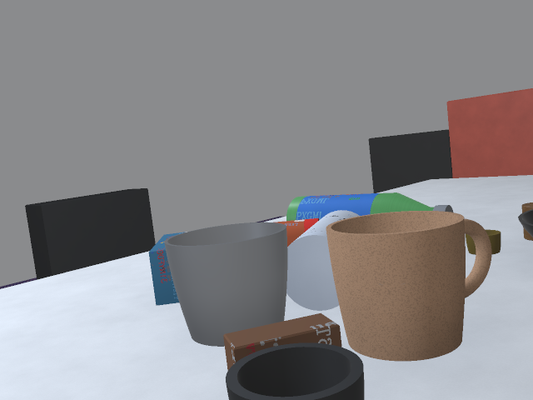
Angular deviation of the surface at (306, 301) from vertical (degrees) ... 0 deg
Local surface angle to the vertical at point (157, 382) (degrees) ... 90 deg
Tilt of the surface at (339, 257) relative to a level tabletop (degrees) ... 87 deg
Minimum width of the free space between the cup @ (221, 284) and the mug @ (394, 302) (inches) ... 1.4 in
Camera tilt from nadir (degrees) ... 84 deg
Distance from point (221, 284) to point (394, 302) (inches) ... 4.3 in
